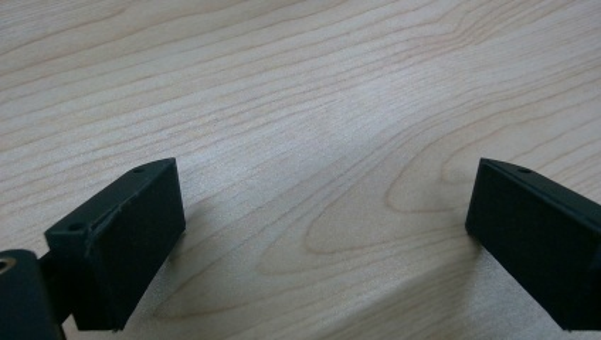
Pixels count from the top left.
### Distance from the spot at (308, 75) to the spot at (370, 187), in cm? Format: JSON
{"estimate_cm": 5.3}

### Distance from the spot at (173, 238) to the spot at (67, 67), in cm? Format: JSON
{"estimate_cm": 9.4}

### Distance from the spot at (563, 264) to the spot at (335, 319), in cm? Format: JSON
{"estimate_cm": 5.5}

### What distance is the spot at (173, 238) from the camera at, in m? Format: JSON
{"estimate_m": 0.086}

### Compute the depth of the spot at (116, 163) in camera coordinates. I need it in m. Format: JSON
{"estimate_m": 0.107}

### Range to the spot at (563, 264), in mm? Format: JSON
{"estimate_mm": 62}

